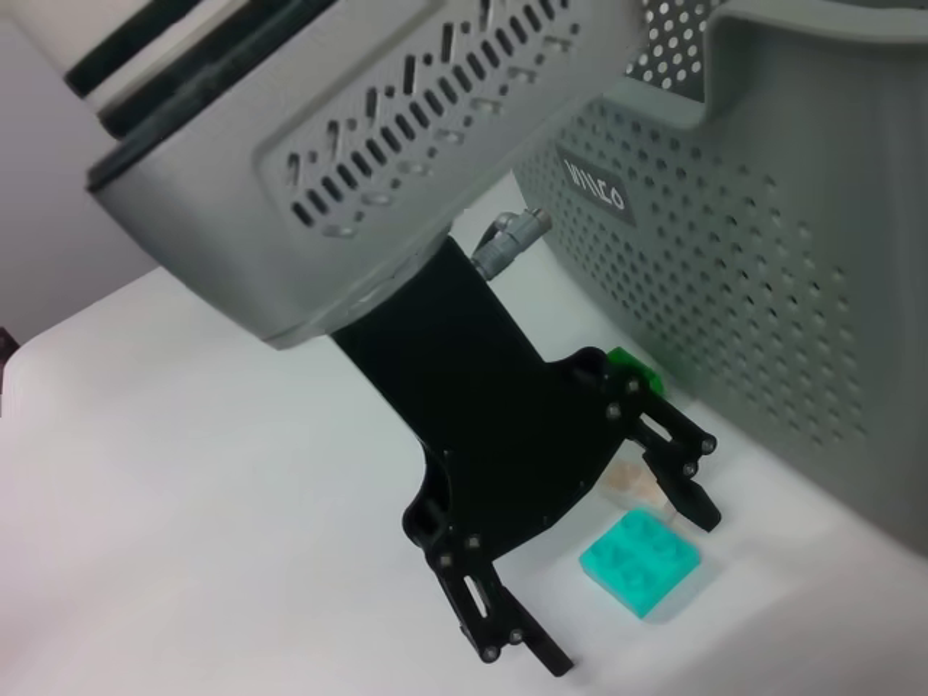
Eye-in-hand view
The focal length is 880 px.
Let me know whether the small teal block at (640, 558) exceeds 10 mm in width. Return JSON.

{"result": true}

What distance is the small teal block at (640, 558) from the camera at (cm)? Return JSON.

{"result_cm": 31.8}

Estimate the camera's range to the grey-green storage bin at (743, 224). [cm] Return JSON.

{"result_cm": 24.9}

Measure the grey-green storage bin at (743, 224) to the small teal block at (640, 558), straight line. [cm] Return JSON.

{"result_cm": 13.1}

